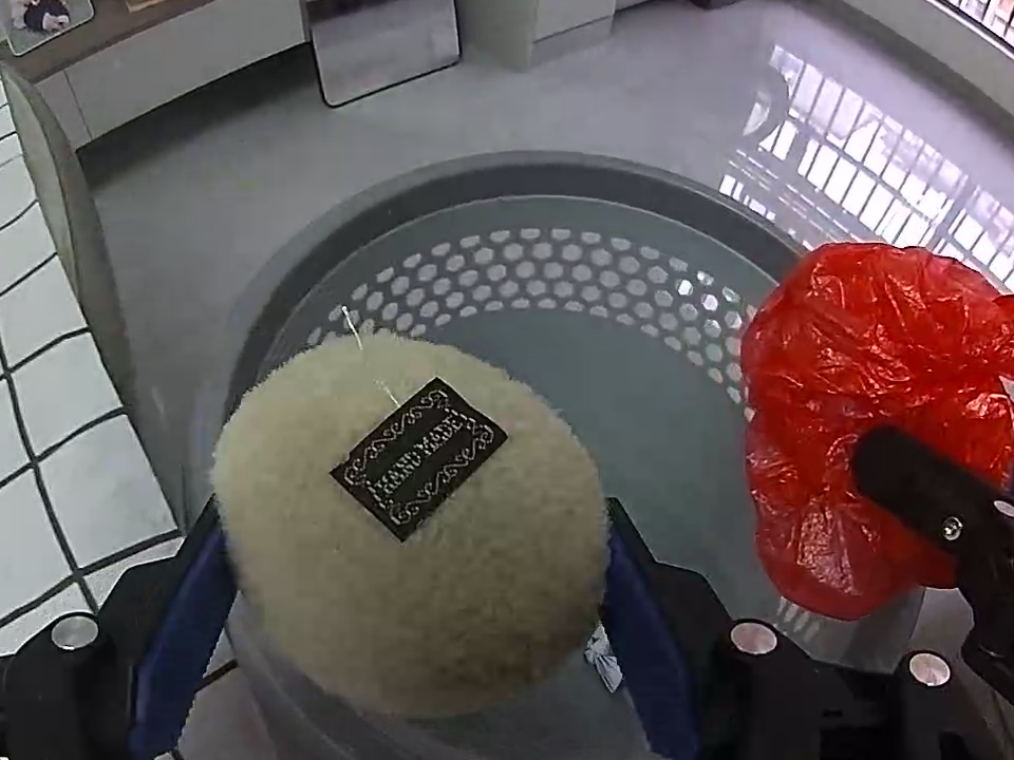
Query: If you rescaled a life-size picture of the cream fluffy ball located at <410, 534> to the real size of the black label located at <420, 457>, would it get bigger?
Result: No
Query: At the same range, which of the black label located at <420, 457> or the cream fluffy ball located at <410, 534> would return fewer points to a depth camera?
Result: The black label
